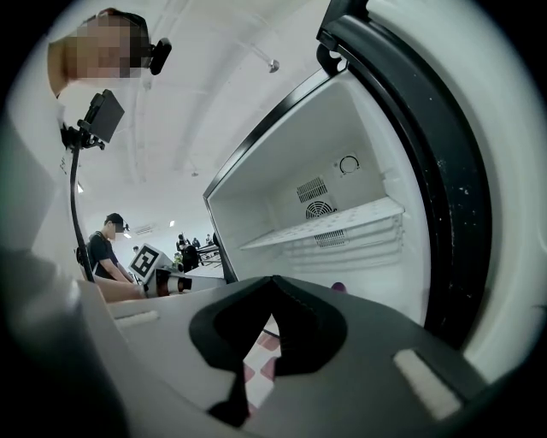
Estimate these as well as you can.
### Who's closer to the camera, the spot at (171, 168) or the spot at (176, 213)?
spot at (171, 168)

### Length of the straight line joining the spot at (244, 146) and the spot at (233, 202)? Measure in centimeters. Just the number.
20.7

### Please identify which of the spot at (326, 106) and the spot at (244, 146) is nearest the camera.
spot at (326, 106)

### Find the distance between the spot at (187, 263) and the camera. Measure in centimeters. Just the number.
215.8

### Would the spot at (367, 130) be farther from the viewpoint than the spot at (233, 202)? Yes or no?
no

